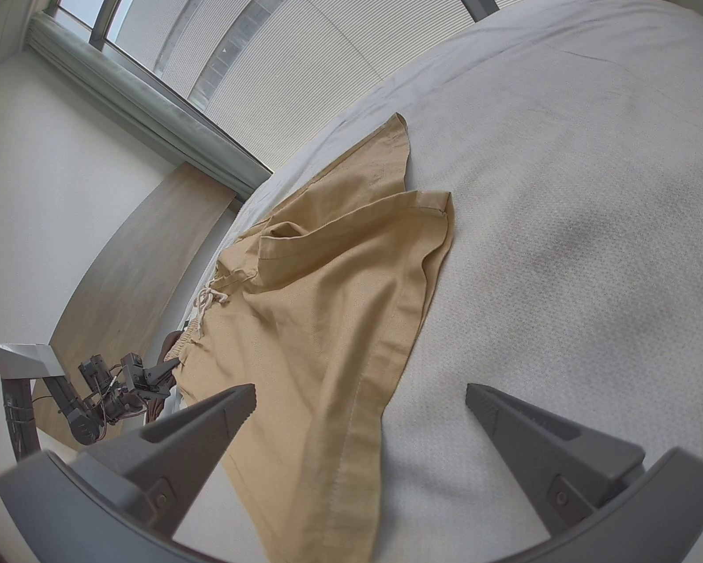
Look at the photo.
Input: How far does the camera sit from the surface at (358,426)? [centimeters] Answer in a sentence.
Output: Seen from the camera, the surface at (358,426) lies at a depth of 10.9 cm.
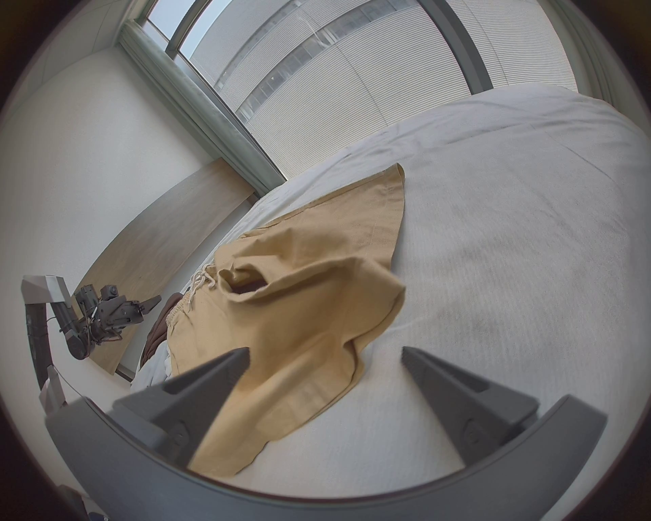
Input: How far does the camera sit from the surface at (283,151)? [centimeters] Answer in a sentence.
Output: Seen from the camera, the surface at (283,151) lies at a depth of 113.3 cm.
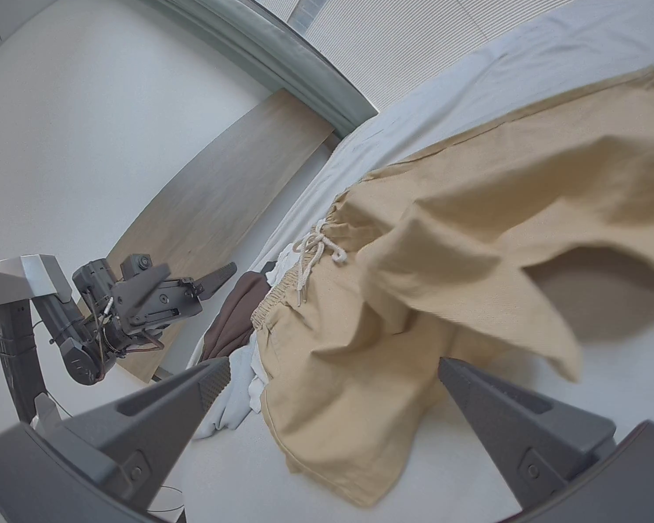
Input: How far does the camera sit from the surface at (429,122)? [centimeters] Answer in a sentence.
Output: Seen from the camera, the surface at (429,122) lies at a depth of 38.9 cm.
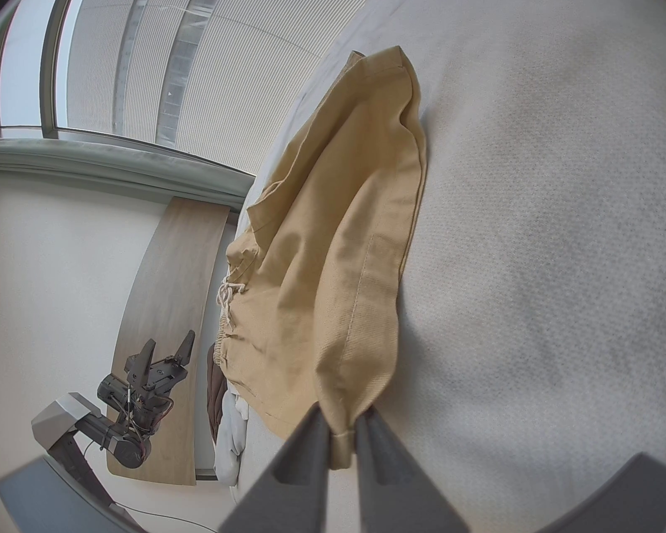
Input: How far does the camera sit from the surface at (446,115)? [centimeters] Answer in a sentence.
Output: Seen from the camera, the surface at (446,115) lies at a depth of 10.0 cm.
